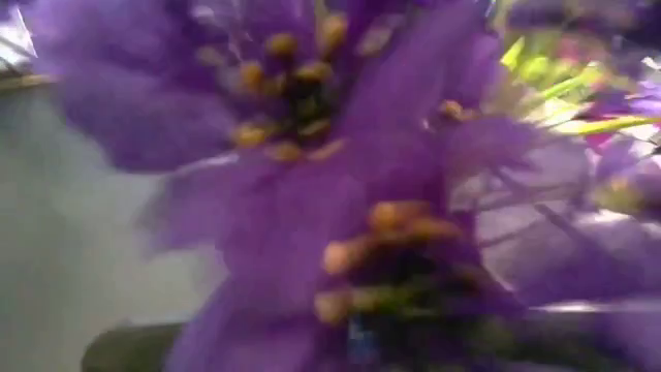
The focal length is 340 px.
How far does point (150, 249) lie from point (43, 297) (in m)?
0.089

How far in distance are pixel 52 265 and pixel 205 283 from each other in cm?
14.2

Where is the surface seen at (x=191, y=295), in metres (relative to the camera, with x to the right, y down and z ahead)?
(-0.137, 0.103, 0.316)

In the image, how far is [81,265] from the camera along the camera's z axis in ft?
1.041

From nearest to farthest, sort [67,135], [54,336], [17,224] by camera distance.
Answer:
1. [54,336]
2. [17,224]
3. [67,135]

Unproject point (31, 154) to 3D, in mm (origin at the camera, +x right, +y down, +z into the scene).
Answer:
(-359, -37, 391)

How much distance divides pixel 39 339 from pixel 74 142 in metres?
0.242

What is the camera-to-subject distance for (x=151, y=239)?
34.5 centimetres

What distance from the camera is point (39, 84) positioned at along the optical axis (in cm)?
47.0

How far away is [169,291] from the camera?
31.4cm

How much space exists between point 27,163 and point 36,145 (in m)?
0.032

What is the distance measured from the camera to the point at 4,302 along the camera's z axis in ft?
0.943

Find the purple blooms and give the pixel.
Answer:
(341, 186)

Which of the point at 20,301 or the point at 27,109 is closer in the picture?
the point at 20,301

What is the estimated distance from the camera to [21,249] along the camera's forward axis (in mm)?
318

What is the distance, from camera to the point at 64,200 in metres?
0.359

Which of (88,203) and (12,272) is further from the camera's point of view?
(88,203)

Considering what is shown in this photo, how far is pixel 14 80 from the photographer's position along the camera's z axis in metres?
0.459
